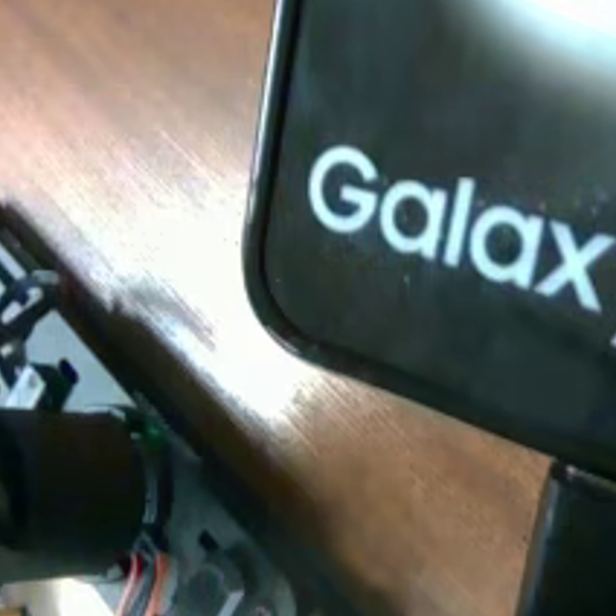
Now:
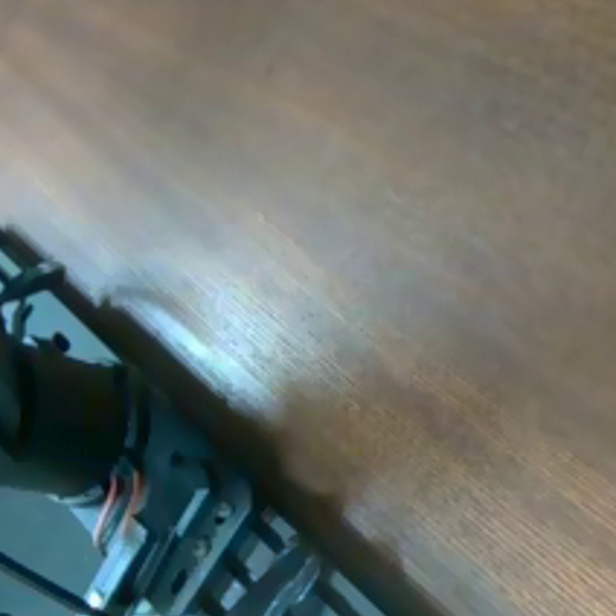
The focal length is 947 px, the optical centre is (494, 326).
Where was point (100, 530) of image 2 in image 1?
[124, 612]
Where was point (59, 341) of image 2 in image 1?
[65, 371]
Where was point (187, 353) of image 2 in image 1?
[217, 385]
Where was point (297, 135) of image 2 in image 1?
hidden
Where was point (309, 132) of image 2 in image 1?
hidden
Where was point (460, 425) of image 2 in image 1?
hidden
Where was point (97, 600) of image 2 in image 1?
out of view
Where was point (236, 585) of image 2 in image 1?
out of view
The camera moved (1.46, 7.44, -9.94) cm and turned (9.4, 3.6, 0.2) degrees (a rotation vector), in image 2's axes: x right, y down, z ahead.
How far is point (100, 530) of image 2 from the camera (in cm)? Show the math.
Same point in image 1: (124, 612)
Lens distortion: small
Without the rotation = (124, 612) rotated by (-9.4, -3.6, -0.2) degrees = (27, 805)
Shift in y = 805 - 530 = 275 px
Pixels from centre = 805 - 326 = 479 px
Depth = (focal length * move down - pixels from centre * move ahead) / shift = (947 * 7.44 - 479 * (-9.94)) / 275 = (7045.68 - (-4761.26)) / 275 = 11806.94 / 275 = 42.9 cm
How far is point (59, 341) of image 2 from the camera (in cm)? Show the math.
Same point in image 1: (65, 371)
Lens distortion: small
Without the rotation = (65, 371) rotated by (-9.4, -3.6, -0.2) degrees = (-19, 535)
Shift in y = 535 - 341 = 194 px
Pixels from centre = 535 - 326 = 209 px
Depth = (focal length * move down - pixels from centre * move ahead) / shift = (947 * 7.44 - 209 * (-9.94)) / 194 = (7045.68 - (-2077.46)) / 194 = 9123.14 / 194 = 47.0 cm
